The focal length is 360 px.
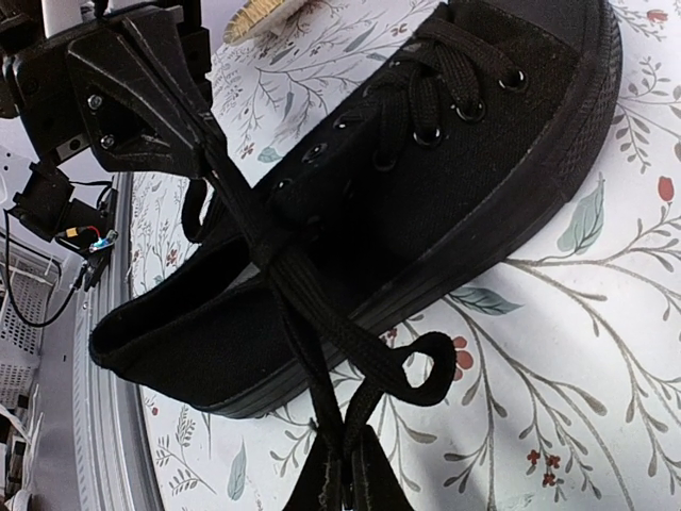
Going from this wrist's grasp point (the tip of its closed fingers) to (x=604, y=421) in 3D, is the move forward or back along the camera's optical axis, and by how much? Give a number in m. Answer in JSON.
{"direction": "back", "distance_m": 0.018}

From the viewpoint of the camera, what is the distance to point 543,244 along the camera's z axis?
0.352 feet

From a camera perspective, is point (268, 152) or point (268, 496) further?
point (268, 152)

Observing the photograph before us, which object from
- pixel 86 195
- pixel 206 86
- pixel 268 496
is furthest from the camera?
pixel 86 195

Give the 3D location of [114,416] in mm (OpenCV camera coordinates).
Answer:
(-186, 133, 236)

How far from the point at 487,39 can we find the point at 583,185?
0.194ft

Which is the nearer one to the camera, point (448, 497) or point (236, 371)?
point (448, 497)

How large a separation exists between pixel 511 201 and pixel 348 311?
0.059 m

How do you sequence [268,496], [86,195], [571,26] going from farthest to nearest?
[86,195], [268,496], [571,26]

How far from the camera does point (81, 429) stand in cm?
27.1

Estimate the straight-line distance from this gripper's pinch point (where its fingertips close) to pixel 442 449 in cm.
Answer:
3.2

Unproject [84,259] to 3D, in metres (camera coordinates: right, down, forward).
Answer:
(-0.418, 0.009, 0.487)

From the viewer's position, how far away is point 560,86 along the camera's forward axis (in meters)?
0.086

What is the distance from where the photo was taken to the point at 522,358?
0.321ft

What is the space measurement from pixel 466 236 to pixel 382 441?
7.4 centimetres

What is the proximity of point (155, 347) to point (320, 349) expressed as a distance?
0.072 metres

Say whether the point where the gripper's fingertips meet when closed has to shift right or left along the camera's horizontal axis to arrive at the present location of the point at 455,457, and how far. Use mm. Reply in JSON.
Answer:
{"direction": "right", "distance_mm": 34}

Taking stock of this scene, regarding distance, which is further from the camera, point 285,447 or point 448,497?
point 285,447

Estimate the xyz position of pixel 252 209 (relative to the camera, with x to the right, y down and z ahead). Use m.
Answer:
(-0.023, -0.011, 0.090)

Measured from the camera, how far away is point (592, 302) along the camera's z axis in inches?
3.57

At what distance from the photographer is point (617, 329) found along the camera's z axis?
0.083m

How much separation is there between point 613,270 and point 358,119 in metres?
0.093

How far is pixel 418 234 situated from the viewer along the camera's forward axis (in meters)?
0.103

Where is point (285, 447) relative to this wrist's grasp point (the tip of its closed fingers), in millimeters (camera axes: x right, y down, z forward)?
(-25, 28, 41)

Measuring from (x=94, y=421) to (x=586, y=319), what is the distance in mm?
374

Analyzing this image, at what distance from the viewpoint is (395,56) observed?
11.8 centimetres

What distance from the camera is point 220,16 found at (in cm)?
52.9
